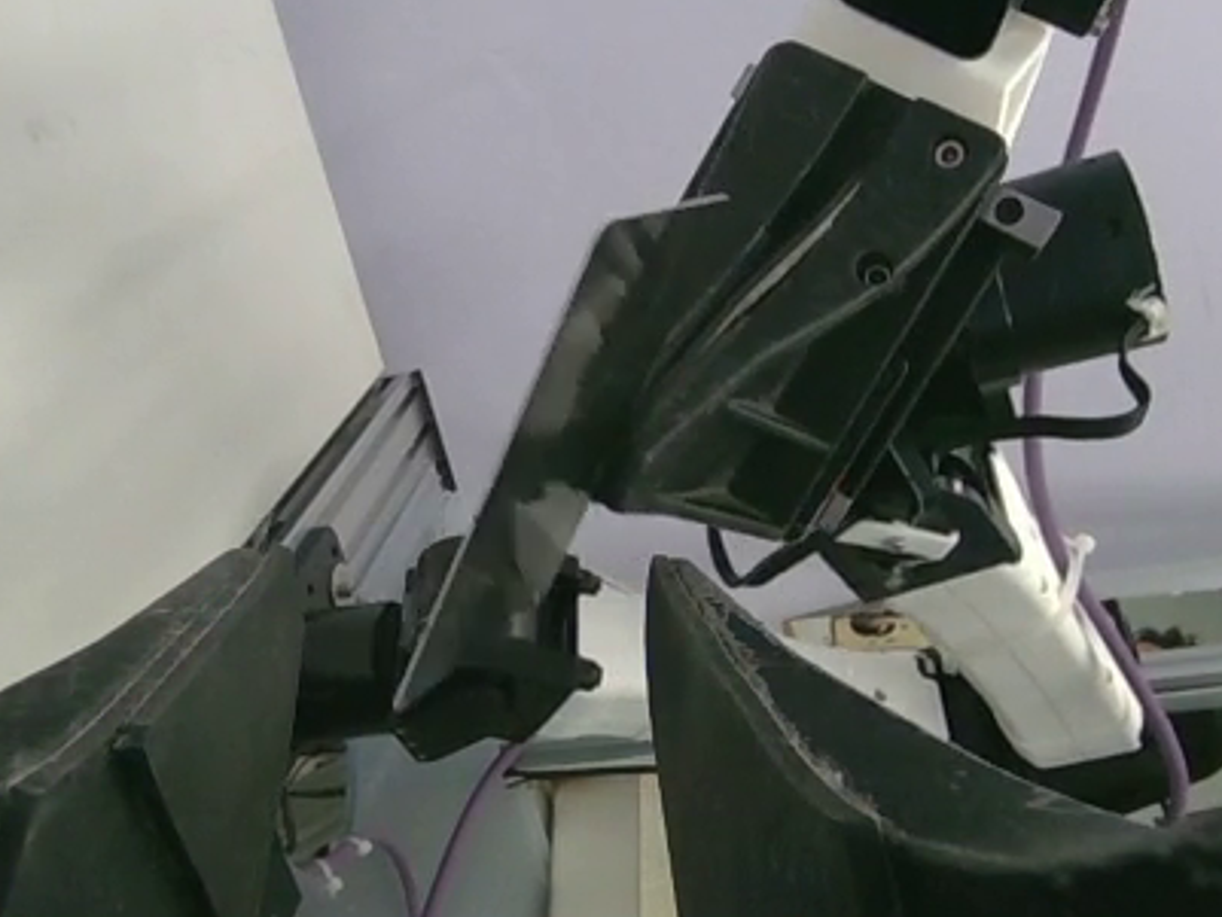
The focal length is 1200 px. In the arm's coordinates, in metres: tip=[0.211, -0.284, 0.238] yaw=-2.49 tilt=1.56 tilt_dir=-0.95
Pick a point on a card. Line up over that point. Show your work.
Card: pixel (537, 473)
Going straight down, the gripper lands: left of the picture
Offset right in the picture ≈ 0.048 m
Offset up in the picture ≈ 0.048 m
Picture right, in the arm's axes = (cos(yaw), sin(yaw)) = (cos(-2.49), sin(-2.49)) = (-0.795, -0.606)
Picture up, in the arm's axes = (-sin(yaw), cos(yaw)) = (0.606, -0.795)
Move = offset right * picture right + offset up * picture up = 0.048 * (-0.795, -0.606) + 0.048 * (0.606, -0.795) = (-0.009, -0.067) m
Target = tip + move = (0.211, -0.284) + (-0.009, -0.067) = (0.202, -0.351) m
Length of the move = sqrt((-0.009)^2 + (-0.067)^2) = 0.068 m
Lined up to begin with (within 0.02 m)? 0.068 >= 0.02, so no
